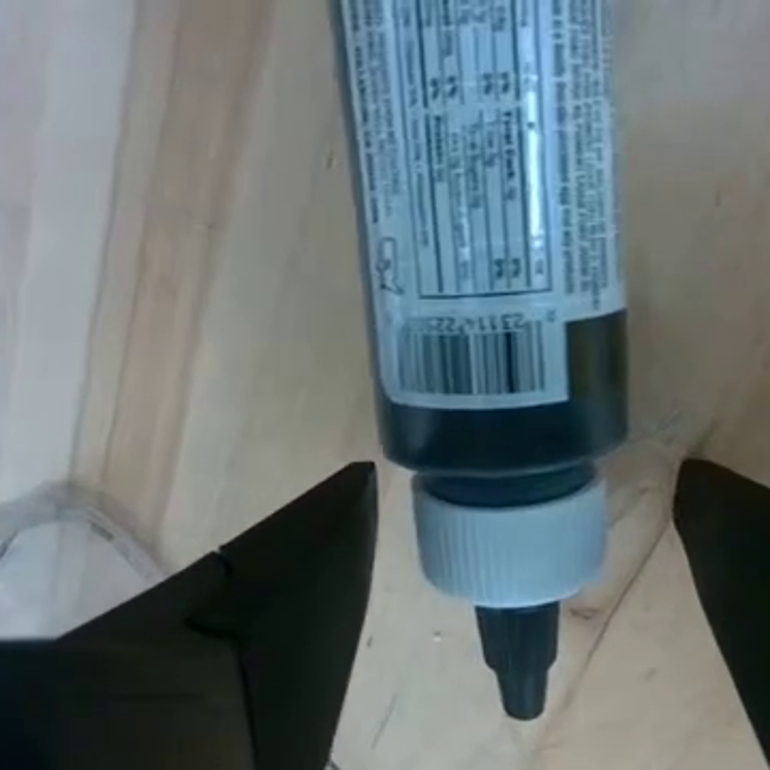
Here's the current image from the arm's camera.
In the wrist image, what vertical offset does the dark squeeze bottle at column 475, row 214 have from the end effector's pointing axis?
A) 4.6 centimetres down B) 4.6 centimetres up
B)
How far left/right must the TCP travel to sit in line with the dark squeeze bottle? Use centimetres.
1.1 centimetres left.
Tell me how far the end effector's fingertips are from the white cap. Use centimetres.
2.0 centimetres.
